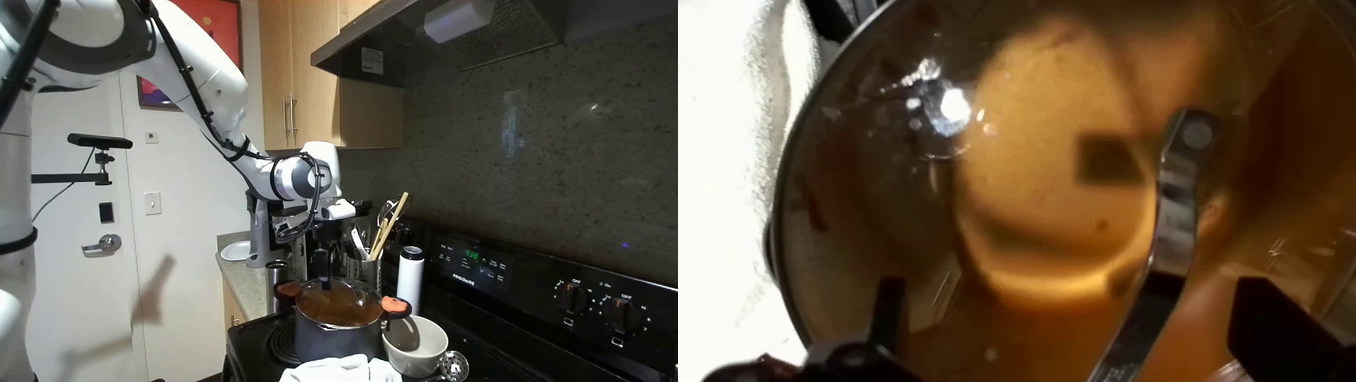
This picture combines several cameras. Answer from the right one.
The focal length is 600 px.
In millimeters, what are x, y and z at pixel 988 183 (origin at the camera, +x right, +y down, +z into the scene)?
(-16, -4, 331)

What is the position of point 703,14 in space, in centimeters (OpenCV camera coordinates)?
(-14.8, -8.3, 27.5)

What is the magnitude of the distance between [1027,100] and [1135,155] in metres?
0.066

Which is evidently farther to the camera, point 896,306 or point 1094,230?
point 1094,230

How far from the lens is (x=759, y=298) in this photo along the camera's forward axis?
286 millimetres

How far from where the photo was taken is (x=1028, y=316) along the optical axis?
35.0 cm

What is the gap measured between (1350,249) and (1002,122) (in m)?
0.165

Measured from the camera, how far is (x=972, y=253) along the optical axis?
33.9 centimetres

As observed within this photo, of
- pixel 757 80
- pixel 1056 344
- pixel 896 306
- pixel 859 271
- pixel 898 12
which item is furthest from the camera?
pixel 1056 344

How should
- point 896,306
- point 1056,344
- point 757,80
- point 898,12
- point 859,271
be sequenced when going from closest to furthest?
point 896,306 < point 898,12 < point 859,271 < point 757,80 < point 1056,344

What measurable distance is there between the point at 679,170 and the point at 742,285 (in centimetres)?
6.4

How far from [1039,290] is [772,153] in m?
0.171

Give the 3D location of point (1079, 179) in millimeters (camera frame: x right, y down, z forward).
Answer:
(34, -6, 337)

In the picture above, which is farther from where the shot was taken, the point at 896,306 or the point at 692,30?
the point at 692,30

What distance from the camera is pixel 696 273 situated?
0.290 meters

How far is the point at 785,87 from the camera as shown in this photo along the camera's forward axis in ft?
0.920

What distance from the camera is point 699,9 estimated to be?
0.906 feet

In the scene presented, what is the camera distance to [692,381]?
0.307 meters

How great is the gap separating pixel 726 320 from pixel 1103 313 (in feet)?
0.690

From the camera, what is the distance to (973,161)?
1.058ft

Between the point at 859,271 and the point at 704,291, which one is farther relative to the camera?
the point at 704,291

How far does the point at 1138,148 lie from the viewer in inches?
12.73

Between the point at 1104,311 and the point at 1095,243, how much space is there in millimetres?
41
